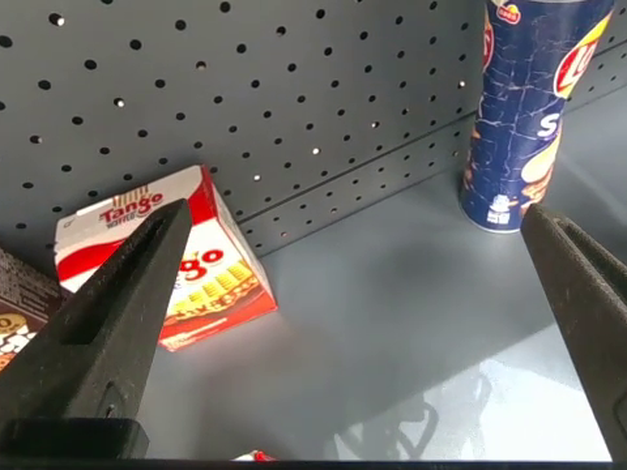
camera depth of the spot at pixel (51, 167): 0.25 m
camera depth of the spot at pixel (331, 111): 0.29 m
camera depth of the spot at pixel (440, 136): 0.35 m
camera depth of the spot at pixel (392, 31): 0.27 m
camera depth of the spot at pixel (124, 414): 0.08 m
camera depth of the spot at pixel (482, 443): 0.26 m
